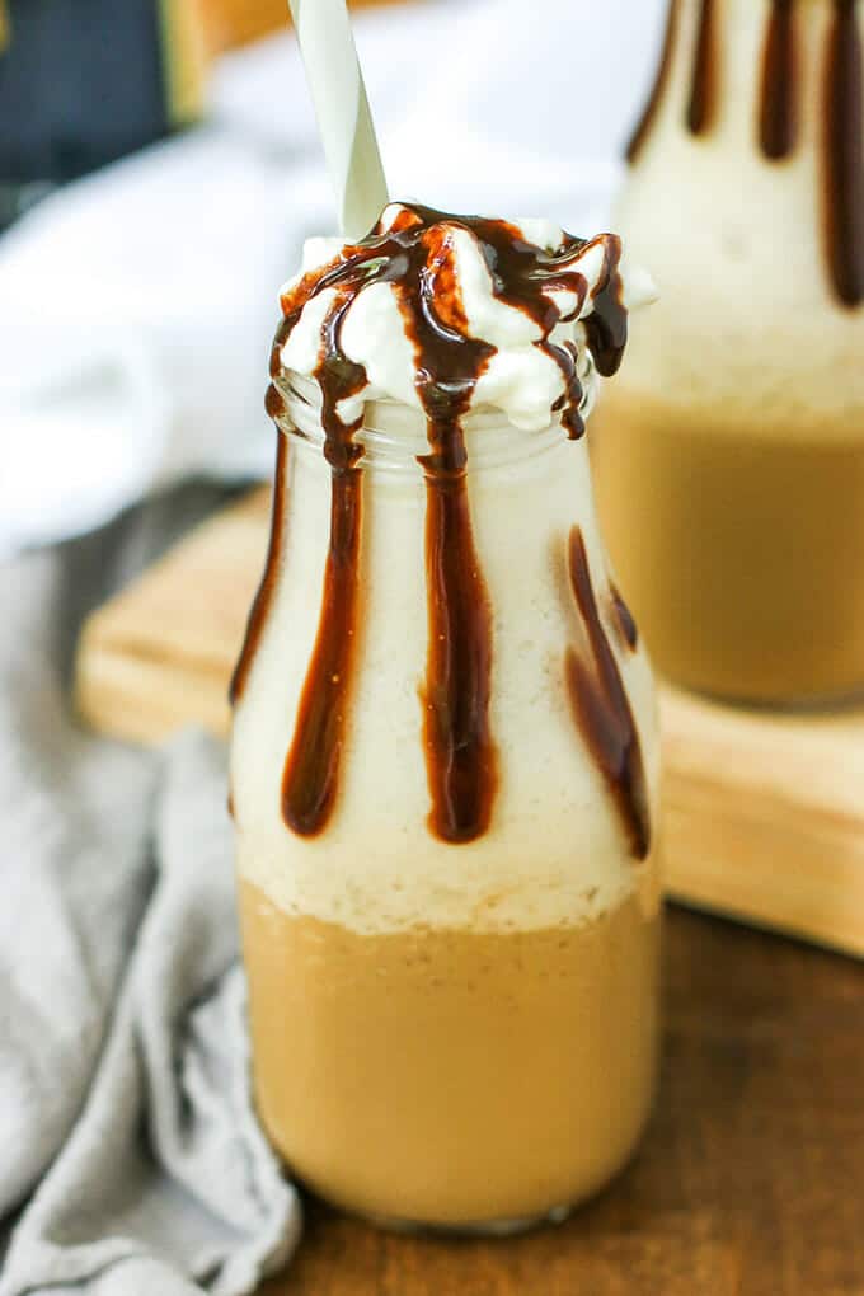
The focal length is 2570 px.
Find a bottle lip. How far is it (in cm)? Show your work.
Pixel: (408, 427)
Endpoints: (276, 418), (587, 418)
Span in the image = 587 - 276 = 311 px
Real span: about 4.7 cm
Distance = focal length * real span / span in the image = 2570 * 4.7 / 311 = 38.8 cm
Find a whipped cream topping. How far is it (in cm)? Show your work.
Pixel: (468, 303)
Endpoints: (283, 310), (649, 300)
Span in the image = sqrt((649 - 283)^2 + (310 - 300)^2) = 366 px
Real span: about 5.4 cm
Distance = focal length * real span / span in the image = 2570 * 5.4 / 366 = 37.9 cm
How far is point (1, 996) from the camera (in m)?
0.479
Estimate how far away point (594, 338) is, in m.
0.395
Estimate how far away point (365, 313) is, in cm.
37.4
